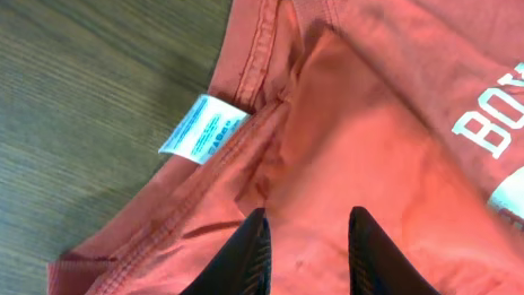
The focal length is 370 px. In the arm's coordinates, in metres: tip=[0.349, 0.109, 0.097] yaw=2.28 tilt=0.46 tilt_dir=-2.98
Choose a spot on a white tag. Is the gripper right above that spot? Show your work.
White tag: pixel (212, 120)
Spot straight below the gripper: (261, 147)
Error right in the picture: about -0.025 m
Error up in the picture: about 0.015 m
Picture right, in the arm's axes = (cos(yaw), sin(yaw)) = (cos(2.28), sin(2.28)) = (-0.651, 0.759)
Picture up, in the arm's axes = (-sin(yaw), cos(yaw)) = (-0.759, -0.651)
Move = error right * picture right + error up * picture up = -0.025 * (-0.651, 0.759) + 0.015 * (-0.759, -0.651) = (0.005, -0.029) m
Target = tip + move = (0.349, 0.109) + (0.005, -0.029) = (0.354, 0.080) m
Length of the move = sqrt(0.005^2 + (-0.029)^2) = 0.029 m
Lined up (within 0.02 m)? 0.029 >= 0.02, so no
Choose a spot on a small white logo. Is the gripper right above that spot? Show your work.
Small white logo: pixel (521, 196)
Spot straight below the gripper: (261, 147)
Error right in the picture: about 0.176 m
Error up in the picture: about -0.043 m
Picture right, in the arm's axes = (cos(yaw), sin(yaw)) = (cos(2.28), sin(2.28)) = (-0.651, 0.759)
Picture up, in the arm's axes = (-sin(yaw), cos(yaw)) = (-0.759, -0.651)
Move = error right * picture right + error up * picture up = 0.176 * (-0.651, 0.759) + (-0.043) * (-0.759, -0.651) = (-0.082, 0.162) m
Target = tip + move = (0.349, 0.109) + (-0.082, 0.162) = (0.267, 0.271) m
Length of the move = sqrt((-0.082)^2 + 0.162^2) = 0.182 m
Lined up (within 0.02 m)? 0.182 >= 0.02, so no
